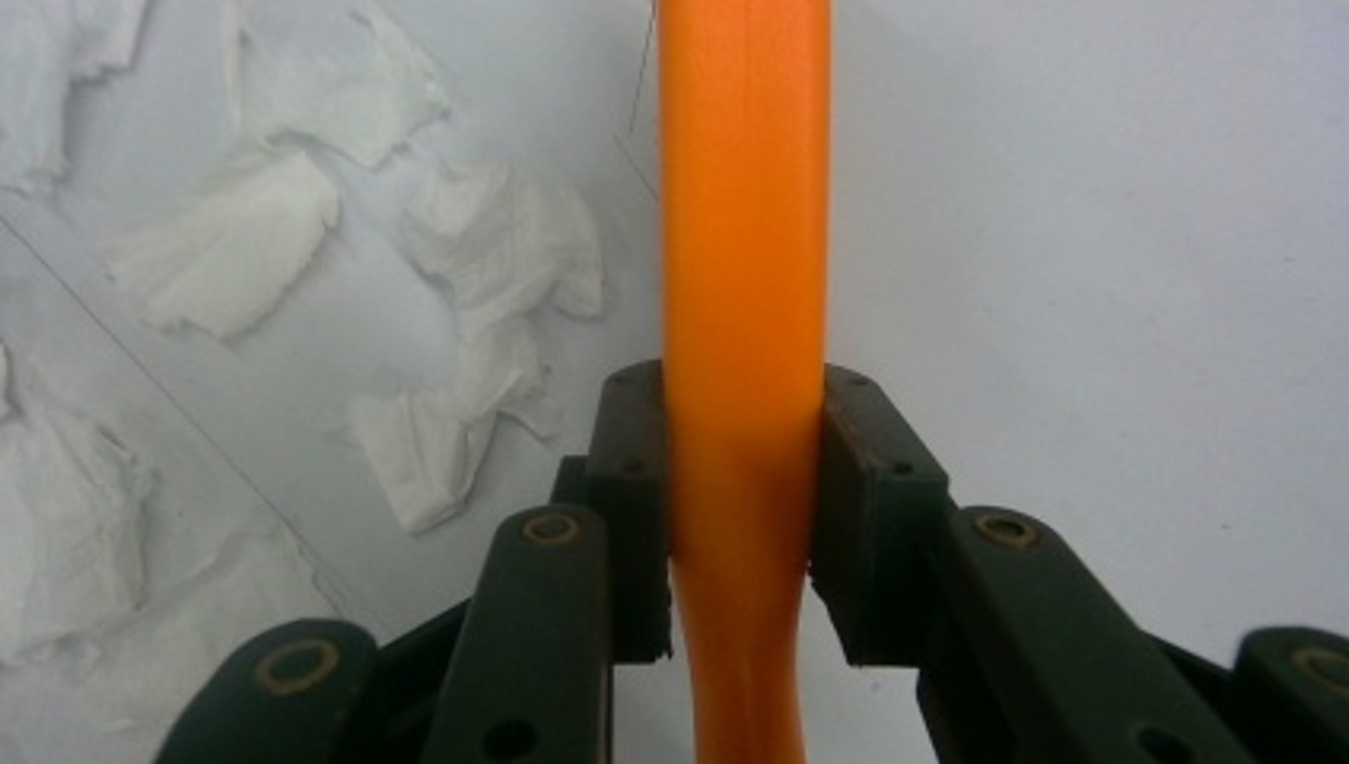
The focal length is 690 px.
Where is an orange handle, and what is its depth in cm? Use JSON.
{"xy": [742, 46], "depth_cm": 7.9}
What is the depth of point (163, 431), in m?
0.164
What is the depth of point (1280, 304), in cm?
17.9
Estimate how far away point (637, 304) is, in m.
0.173
